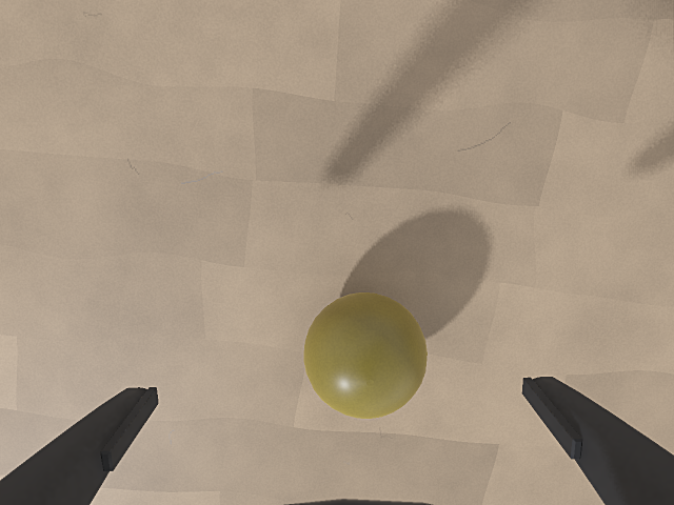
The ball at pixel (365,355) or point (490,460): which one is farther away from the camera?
Point (490,460), I'd say.
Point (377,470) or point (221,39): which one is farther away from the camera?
Point (377,470), I'd say.
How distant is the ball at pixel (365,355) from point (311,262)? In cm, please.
The distance is about 5.3 cm.
